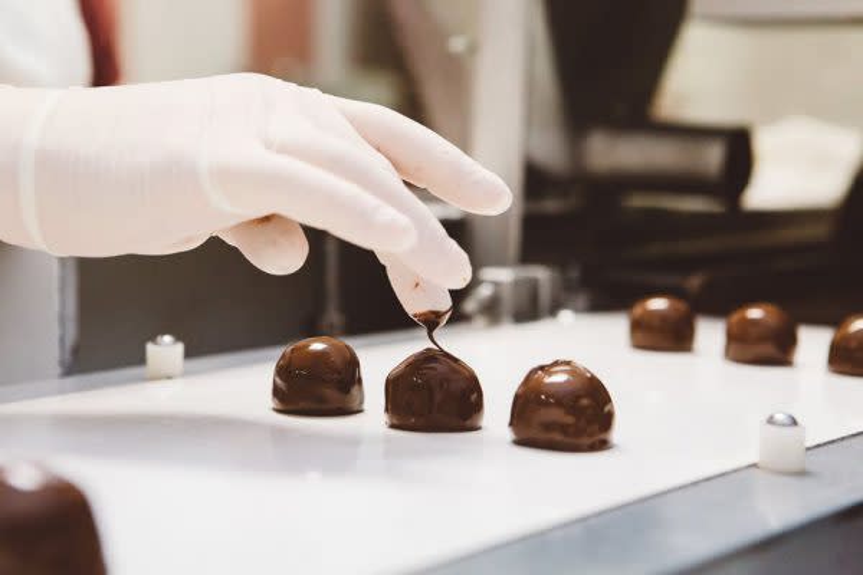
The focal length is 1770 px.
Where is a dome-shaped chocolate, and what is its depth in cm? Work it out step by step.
Position in the image: (563, 408)
Edges: (512, 401), (613, 417)
Apparent span = √((613 - 512)² + (417 - 401)²) = 102 px
Real span ≈ 3.4 cm
Distance from the camera = focal length × real span / apparent span = 1770 × 3.4 / 102 = 59.0 cm
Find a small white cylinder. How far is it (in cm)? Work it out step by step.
Position in the image: (781, 446)
Edges: (780, 414), (786, 472)
Apparent span = √((786 - 780)² + (472 - 414)²) = 58 px
Real span ≈ 1.9 cm
Distance from the camera = focal length × real span / apparent span = 1770 × 1.9 / 58 = 58.0 cm
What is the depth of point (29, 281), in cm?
77.9
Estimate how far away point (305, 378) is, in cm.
63.2
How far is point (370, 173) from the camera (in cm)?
58.9
